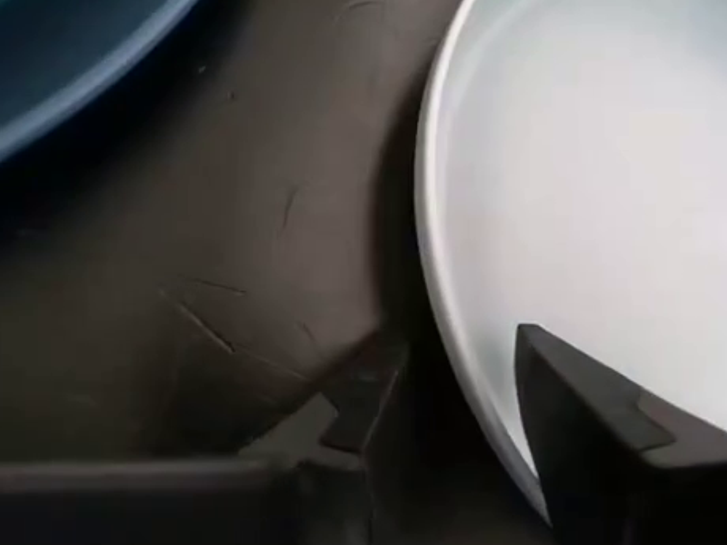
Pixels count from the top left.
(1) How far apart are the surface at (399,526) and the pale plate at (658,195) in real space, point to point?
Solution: about 11 centimeters
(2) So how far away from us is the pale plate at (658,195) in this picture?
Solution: about 14 centimeters
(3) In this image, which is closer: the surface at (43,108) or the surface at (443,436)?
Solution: the surface at (43,108)
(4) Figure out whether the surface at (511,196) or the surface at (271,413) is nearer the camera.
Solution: the surface at (271,413)
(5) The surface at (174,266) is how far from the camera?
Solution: about 10 centimeters
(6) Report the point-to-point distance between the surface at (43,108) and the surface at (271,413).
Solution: about 6 centimeters
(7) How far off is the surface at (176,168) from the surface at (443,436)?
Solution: about 8 centimeters
